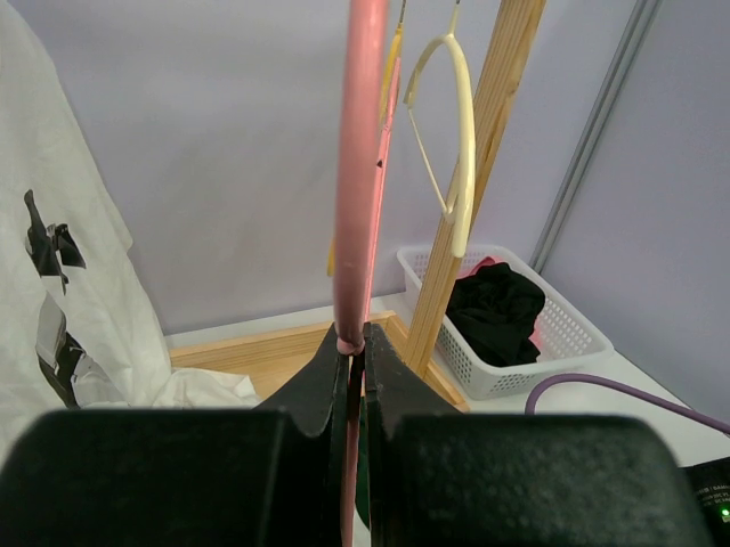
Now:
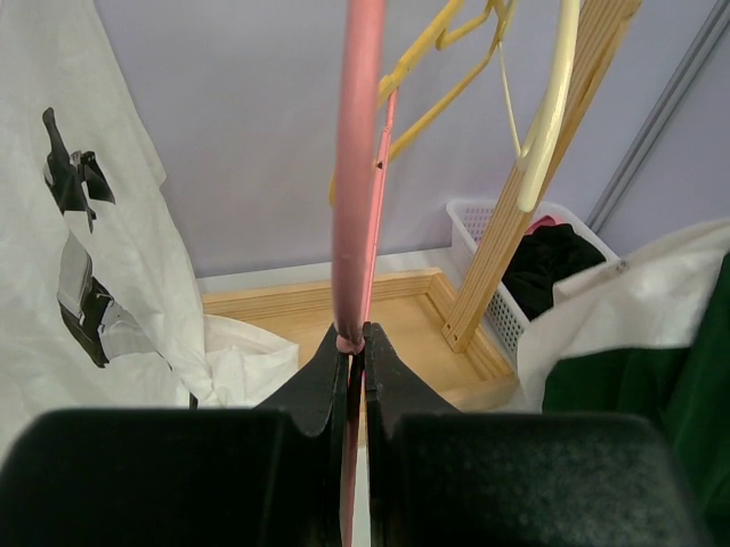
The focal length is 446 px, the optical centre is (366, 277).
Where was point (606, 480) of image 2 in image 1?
on the gripper
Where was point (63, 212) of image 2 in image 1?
[41, 276]
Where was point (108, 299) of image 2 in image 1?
[80, 352]
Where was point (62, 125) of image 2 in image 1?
[39, 204]
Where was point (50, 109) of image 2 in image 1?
[30, 191]
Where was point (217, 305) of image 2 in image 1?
[185, 359]
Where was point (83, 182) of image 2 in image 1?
[57, 251]
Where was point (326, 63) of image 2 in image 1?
[275, 136]
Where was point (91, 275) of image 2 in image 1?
[65, 330]
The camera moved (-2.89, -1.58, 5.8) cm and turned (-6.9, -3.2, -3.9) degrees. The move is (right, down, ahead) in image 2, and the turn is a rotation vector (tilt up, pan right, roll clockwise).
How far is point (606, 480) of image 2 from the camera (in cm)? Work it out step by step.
In image 1: it moves with the camera, so can't triangulate
Estimated depth ≈ 3.1 cm
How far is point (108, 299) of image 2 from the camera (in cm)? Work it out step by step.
In image 1: (80, 352)
Lens distortion: small
Without the rotation = (80, 352) rotated by (6.9, 3.2, 3.9) degrees = (114, 278)
Parallax in y = 278 - 299 = -21 px
Pixels from centre = 278 - 277 = 1 px
Depth = (focal length · move down - pixels from centre · move ahead) / parallax = (446 · (-1.58) - 1 · 5.8) / (-21) = (-704.68 - 5.8) / (-21) = -710.48 / (-21) = 33.8 cm
